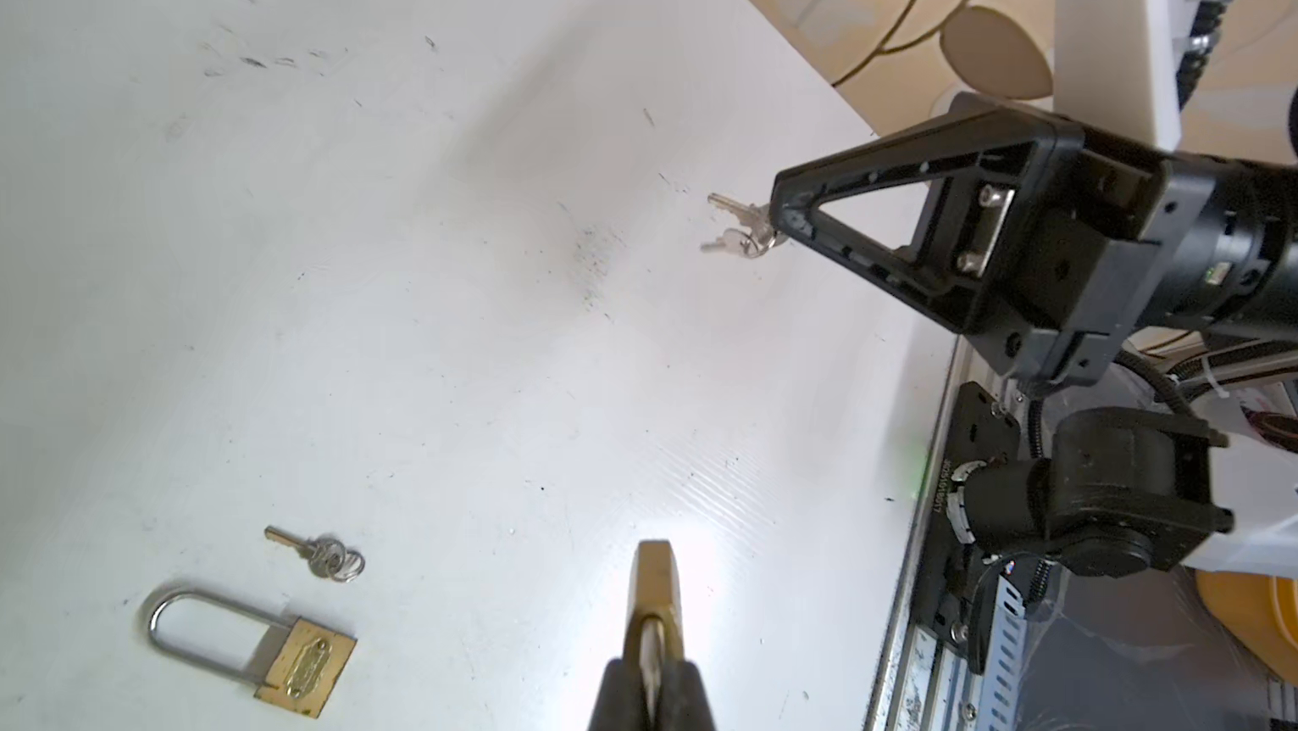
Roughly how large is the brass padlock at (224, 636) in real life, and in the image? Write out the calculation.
Actual size ≈ 7.4 cm
Opposite edges: (153, 609), (336, 680)
Apparent size = sqrt((336 - 153)^2 + (680 - 609)^2) = 196 px
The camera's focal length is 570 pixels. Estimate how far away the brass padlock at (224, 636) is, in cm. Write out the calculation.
Depth = focal length * actual size / apparent size = 570 * 7.4 / 196 = 21.5 cm
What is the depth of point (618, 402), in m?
0.34
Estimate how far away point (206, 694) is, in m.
0.22
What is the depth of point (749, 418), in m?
0.38
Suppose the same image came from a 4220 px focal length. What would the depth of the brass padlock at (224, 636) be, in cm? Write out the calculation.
Depth = focal length * actual size / apparent size = 4220 * 7.4 / 196 = 159.3 cm
